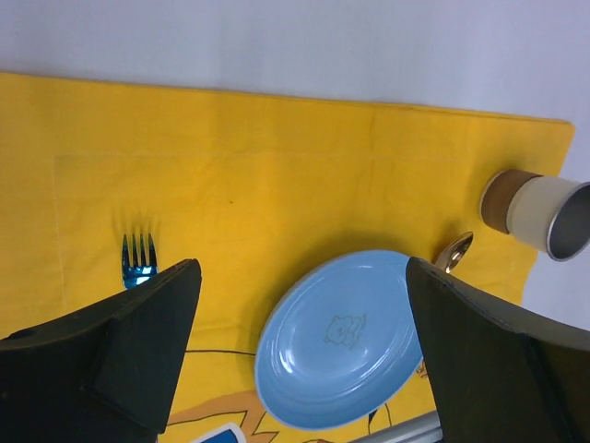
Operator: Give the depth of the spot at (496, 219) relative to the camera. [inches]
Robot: around 14.5 in
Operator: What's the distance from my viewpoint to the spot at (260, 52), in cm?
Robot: around 24.7 cm
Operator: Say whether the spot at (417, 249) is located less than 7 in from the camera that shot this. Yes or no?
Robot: no
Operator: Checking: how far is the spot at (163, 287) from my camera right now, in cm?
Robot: around 11.2 cm
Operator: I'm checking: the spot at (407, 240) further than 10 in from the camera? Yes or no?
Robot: yes
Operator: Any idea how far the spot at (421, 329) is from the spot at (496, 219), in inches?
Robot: around 11.3 in
